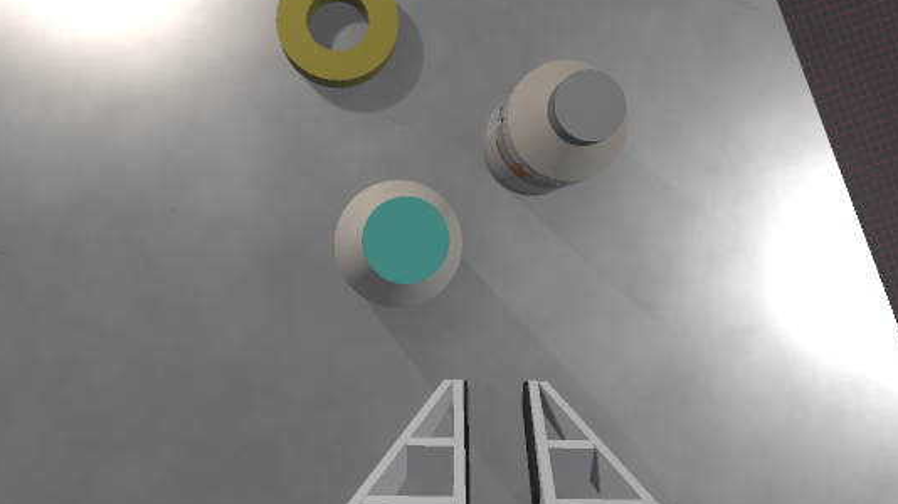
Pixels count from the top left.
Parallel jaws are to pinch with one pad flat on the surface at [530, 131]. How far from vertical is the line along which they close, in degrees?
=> 57°.
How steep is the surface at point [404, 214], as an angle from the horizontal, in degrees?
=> 0°.
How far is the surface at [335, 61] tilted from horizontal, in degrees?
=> 0°.
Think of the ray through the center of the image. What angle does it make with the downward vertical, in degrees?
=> 7°.
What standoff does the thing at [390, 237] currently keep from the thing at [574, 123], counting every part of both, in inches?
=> 1.7 inches.
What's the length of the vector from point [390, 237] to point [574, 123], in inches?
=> 3.9 inches.
